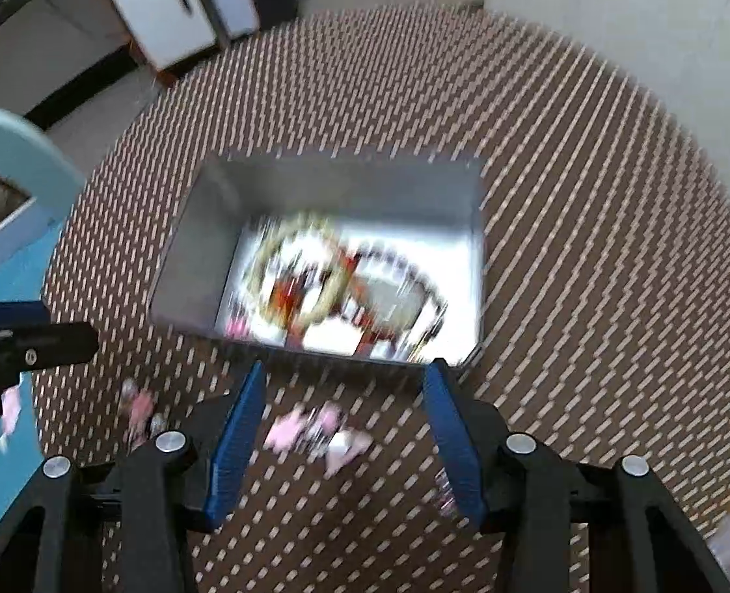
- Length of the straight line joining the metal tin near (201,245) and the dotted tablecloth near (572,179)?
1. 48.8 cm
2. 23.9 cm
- 2.
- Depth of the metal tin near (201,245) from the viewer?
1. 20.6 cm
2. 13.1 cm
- 1.
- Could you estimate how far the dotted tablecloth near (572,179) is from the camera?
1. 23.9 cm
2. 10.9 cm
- 1.
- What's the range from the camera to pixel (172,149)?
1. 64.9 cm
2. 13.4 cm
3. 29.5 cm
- 3.
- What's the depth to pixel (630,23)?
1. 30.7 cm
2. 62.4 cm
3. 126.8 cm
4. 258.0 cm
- 2.
